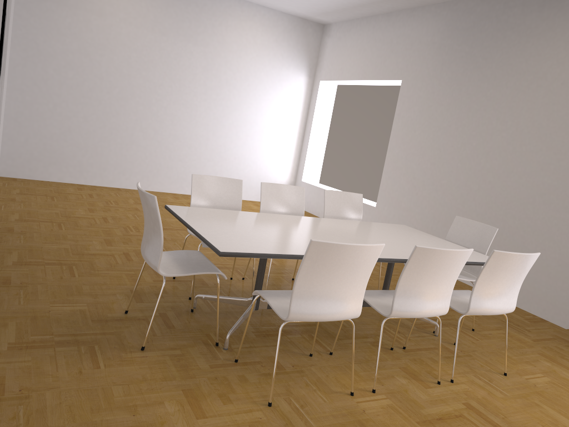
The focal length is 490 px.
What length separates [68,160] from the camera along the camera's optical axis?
779 centimetres

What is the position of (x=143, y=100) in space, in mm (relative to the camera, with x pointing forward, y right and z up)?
(8123, -2332, 1685)

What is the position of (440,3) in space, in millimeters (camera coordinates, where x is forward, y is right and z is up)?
(6745, 2134, 2738)

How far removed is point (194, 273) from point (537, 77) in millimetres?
4443

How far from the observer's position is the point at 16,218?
528 cm

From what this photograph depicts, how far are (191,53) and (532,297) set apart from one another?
6.29m

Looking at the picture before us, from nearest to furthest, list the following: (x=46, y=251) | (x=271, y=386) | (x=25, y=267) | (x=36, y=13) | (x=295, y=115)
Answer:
(x=271, y=386), (x=25, y=267), (x=46, y=251), (x=36, y=13), (x=295, y=115)

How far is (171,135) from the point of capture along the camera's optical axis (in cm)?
846

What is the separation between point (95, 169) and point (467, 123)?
568cm

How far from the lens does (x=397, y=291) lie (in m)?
2.90

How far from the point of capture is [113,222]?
5864 millimetres

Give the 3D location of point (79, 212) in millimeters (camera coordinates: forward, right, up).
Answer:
(6056, -2517, -117)

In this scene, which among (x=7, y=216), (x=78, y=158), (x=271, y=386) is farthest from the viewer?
(x=78, y=158)

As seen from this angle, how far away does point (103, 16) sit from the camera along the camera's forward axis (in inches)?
299

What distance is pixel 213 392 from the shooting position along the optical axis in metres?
2.64

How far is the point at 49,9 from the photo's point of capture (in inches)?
285

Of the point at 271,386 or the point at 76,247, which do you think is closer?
the point at 271,386

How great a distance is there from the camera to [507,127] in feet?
18.6

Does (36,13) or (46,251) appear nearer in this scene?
(46,251)

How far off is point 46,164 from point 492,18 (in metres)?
6.65

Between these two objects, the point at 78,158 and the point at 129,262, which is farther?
the point at 78,158

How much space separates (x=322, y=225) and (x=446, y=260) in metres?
1.32

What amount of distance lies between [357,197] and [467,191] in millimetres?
1808
